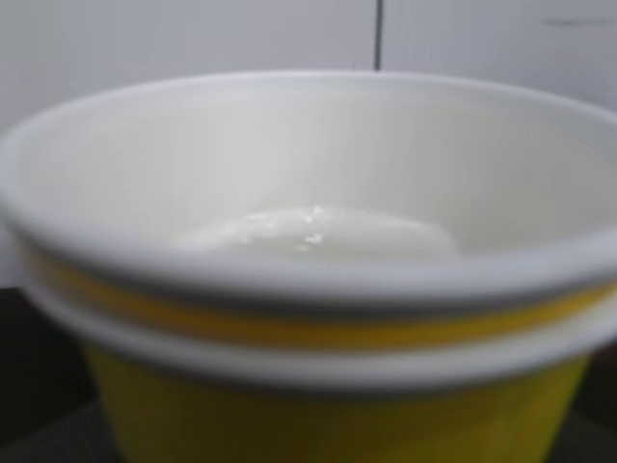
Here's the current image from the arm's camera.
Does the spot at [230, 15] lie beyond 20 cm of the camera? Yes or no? yes
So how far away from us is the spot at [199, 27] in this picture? 24.5 cm, roughly.
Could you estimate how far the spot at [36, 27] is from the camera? 23.1 cm or so.
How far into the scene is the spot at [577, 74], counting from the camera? 29.5 cm from the camera.
